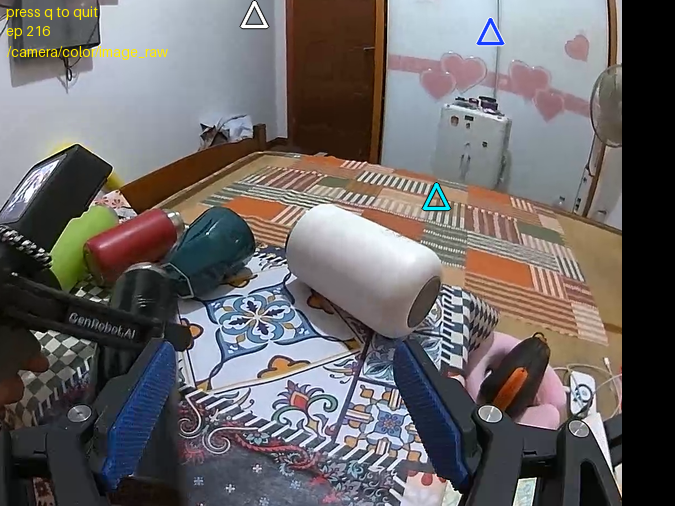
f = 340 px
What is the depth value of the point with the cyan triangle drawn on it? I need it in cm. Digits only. 111.9
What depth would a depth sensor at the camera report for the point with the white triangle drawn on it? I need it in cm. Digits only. 216.6
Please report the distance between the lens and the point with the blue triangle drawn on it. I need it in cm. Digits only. 148.2
